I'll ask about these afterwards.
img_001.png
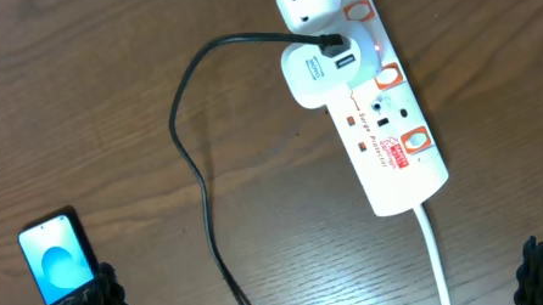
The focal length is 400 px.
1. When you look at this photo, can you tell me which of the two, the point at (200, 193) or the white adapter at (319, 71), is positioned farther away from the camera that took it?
The point at (200, 193).
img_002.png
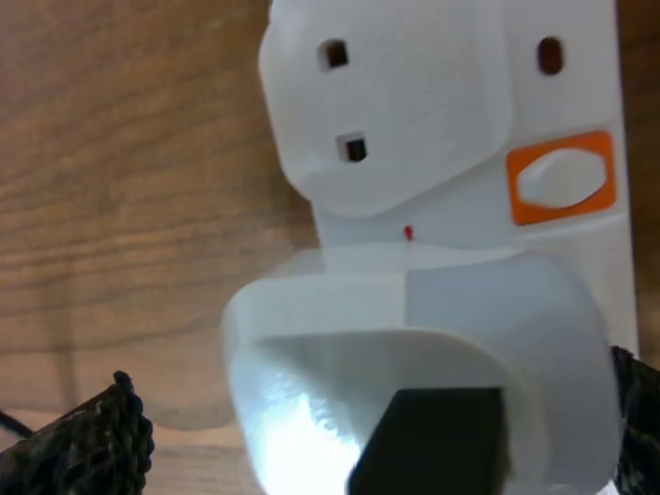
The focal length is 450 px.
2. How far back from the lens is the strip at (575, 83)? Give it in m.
0.080 m.
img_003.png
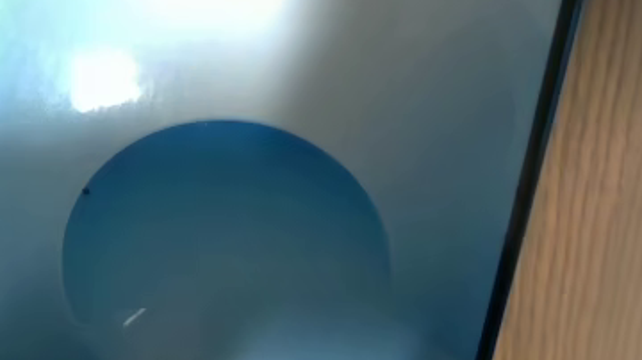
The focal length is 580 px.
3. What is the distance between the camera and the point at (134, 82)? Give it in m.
0.067 m.
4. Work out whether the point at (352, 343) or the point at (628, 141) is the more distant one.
The point at (628, 141).
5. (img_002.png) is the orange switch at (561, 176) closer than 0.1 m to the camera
Yep.
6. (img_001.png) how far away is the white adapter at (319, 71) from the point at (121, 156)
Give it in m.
0.229 m.
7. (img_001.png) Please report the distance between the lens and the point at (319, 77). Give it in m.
0.278 m.
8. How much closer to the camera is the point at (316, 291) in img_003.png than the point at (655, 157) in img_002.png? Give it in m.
0.021 m.
